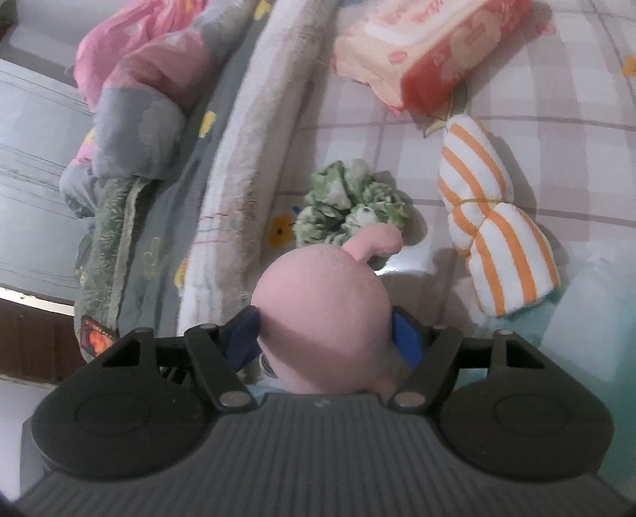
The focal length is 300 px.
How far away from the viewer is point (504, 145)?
180 millimetres

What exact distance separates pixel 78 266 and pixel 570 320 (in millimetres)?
1788

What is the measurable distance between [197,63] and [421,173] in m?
0.445

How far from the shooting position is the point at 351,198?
0.225 metres

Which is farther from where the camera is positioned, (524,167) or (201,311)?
(201,311)

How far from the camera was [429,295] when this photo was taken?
0.196 metres

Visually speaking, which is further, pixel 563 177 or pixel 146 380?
pixel 563 177

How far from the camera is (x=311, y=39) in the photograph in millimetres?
298

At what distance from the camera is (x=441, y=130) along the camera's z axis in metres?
0.215

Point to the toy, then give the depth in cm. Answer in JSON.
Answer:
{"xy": [322, 313], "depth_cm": 12.4}

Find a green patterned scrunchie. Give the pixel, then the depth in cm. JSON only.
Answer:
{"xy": [352, 203], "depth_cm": 22.7}

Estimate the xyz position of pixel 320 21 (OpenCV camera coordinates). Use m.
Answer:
(-0.004, -0.295, 0.307)

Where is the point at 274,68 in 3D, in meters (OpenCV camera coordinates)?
(-0.055, -0.194, 0.280)

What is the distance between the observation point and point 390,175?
0.774 ft

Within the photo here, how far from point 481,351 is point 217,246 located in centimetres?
22.4

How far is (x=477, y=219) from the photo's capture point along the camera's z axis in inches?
5.76

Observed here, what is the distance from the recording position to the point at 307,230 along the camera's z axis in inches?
9.18

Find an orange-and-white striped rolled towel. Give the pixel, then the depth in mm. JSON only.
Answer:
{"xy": [496, 222], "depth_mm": 136}

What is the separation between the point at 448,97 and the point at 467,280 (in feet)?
0.500

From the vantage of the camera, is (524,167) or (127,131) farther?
(127,131)
